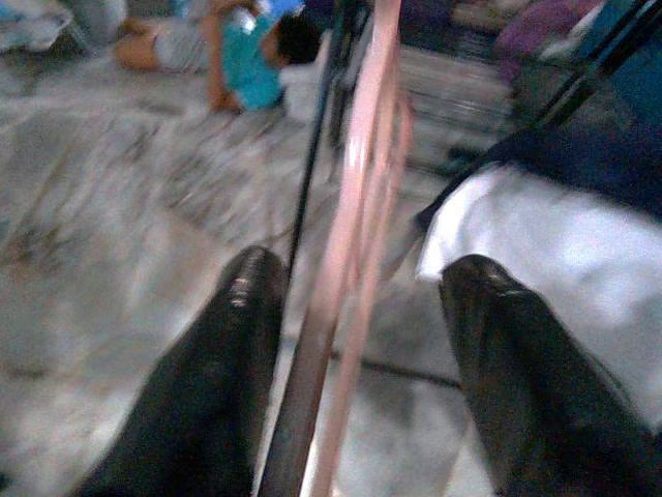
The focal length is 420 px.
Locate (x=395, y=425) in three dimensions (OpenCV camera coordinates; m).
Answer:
(0.112, 0.319, 0.738)

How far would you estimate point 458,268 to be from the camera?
0.319ft

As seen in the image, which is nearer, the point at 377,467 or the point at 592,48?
the point at 377,467

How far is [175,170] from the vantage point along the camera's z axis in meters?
1.112

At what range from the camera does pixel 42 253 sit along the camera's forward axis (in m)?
0.879

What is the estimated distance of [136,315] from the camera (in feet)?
2.719

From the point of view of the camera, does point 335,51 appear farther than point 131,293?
No

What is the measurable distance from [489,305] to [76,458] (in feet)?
2.620

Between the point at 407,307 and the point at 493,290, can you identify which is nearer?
the point at 493,290

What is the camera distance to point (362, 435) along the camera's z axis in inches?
28.28

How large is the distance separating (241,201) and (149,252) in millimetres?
261

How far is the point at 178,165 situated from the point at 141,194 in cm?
14.5

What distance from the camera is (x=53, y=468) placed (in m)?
0.647

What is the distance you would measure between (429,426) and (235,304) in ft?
2.513

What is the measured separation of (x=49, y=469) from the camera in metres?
0.645

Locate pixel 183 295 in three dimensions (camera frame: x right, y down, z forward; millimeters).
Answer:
(-306, 107, 863)

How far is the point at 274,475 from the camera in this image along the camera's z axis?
70 mm
